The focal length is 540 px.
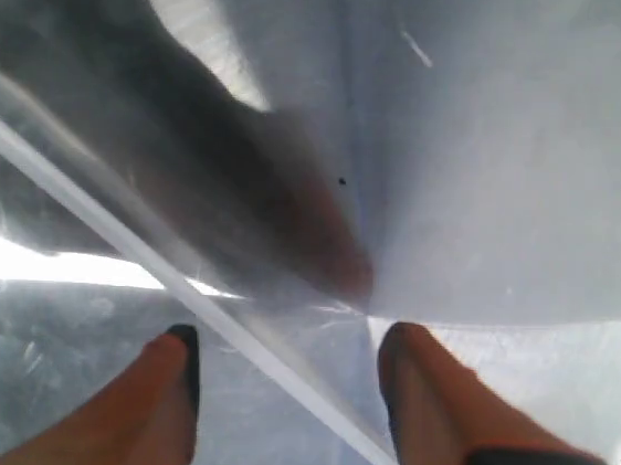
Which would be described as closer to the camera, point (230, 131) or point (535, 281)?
point (230, 131)

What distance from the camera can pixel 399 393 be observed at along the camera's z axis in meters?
0.111

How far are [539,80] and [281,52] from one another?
69mm

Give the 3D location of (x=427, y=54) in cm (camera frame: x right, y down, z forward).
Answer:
(2.9, -4.5, 13.8)

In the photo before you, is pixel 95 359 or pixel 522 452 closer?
pixel 522 452

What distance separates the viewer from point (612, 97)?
0.151 metres

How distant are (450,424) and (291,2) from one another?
98 millimetres

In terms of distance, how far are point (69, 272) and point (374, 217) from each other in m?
0.081

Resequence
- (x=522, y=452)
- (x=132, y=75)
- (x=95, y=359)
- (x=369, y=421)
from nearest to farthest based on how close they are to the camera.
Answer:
(x=522, y=452), (x=132, y=75), (x=95, y=359), (x=369, y=421)

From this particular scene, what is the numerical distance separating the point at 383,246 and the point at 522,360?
61 mm

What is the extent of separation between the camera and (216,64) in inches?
5.10

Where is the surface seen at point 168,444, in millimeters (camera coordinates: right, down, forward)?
(-24, 36, 94)

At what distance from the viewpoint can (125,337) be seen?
14.8 cm

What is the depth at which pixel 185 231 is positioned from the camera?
0.464 feet

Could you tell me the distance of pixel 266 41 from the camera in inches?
5.11

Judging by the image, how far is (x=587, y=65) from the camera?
0.146m

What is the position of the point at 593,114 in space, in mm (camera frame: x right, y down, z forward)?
(78, -32, 151)

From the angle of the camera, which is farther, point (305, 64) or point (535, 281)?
point (535, 281)

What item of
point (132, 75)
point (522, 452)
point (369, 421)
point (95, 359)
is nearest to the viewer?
point (522, 452)

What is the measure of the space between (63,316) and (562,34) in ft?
0.488

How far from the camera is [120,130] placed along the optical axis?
0.130 m

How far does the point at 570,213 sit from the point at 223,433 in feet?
0.395

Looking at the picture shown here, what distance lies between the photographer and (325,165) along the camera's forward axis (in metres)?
0.143
